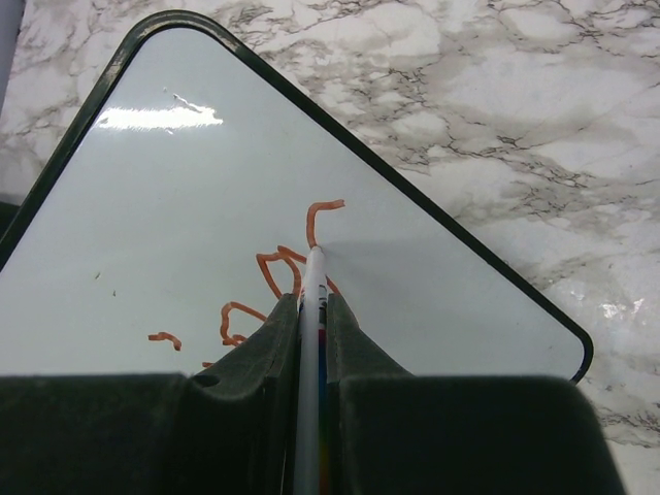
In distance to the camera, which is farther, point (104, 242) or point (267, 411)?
point (104, 242)

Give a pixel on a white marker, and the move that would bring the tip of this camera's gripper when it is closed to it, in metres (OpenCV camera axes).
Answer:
(314, 276), offset (-0.001, -0.009, 0.010)

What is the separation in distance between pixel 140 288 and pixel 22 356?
0.06 metres

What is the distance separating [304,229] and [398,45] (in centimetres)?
24.1

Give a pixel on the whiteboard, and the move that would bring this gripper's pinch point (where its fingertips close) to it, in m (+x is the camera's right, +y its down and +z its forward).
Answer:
(206, 186), offset (-0.047, -0.047, 0.022)

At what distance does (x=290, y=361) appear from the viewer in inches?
3.88

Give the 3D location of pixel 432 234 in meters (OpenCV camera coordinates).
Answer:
(0.049, -0.008, 0.201)

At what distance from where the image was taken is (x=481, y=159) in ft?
1.01

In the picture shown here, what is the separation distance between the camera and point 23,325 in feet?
0.58

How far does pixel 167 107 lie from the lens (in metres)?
0.16

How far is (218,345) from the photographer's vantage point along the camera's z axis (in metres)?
0.20

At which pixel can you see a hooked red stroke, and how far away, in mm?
[320, 205], 183 mm

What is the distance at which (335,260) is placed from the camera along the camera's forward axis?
0.19 m

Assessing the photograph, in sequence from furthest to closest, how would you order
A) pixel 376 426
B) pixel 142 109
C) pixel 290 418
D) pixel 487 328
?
pixel 487 328 → pixel 142 109 → pixel 290 418 → pixel 376 426

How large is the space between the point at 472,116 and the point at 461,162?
38 millimetres

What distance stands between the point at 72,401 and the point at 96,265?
0.537ft

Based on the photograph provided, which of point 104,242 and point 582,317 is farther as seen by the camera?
point 582,317

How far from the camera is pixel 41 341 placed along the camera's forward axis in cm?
18.0

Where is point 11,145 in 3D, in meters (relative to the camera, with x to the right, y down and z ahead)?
(-0.444, -0.144, 0.553)

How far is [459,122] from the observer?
318 millimetres
